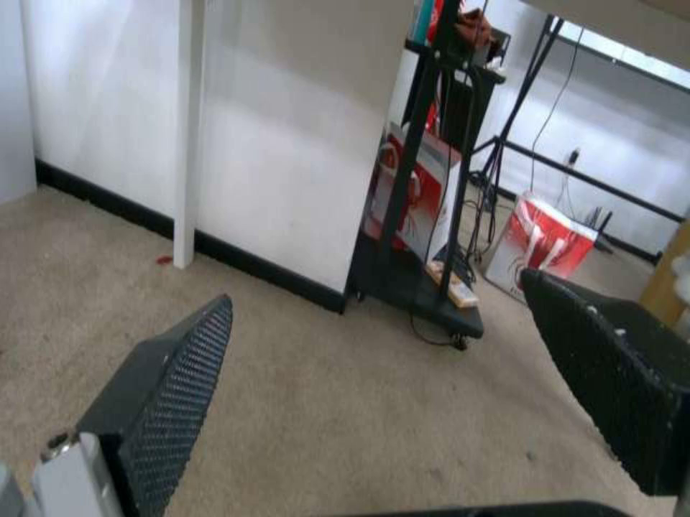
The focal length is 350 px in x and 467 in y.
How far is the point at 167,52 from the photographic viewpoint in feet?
2.722

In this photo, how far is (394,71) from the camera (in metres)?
0.774

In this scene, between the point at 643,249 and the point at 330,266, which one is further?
the point at 643,249

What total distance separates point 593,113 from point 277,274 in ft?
8.943

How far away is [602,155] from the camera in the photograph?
265.7cm

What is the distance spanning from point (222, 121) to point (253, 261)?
284mm

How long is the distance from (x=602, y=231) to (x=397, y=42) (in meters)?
2.852

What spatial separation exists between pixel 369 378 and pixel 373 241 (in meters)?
0.439

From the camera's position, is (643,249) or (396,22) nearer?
(396,22)

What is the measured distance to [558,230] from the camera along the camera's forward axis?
1.333m

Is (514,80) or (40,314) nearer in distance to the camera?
(40,314)

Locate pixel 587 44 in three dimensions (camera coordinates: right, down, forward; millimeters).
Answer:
(1513, -1037, 2168)

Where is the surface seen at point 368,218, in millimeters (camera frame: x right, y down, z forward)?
(77, -117, 1187)

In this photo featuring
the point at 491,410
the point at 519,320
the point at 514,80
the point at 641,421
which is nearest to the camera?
the point at 641,421

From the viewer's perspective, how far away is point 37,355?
62.3 cm

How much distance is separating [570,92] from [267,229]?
2617 mm

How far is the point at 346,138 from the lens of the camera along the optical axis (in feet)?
2.736

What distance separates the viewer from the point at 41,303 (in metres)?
0.703

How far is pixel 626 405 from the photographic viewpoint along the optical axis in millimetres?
74

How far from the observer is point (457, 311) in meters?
1.058

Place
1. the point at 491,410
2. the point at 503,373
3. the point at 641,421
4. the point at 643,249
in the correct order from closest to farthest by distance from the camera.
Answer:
the point at 641,421 → the point at 491,410 → the point at 503,373 → the point at 643,249

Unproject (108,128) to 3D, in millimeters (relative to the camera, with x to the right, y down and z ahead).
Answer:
(-624, -271, 911)

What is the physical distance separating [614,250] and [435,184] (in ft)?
8.526
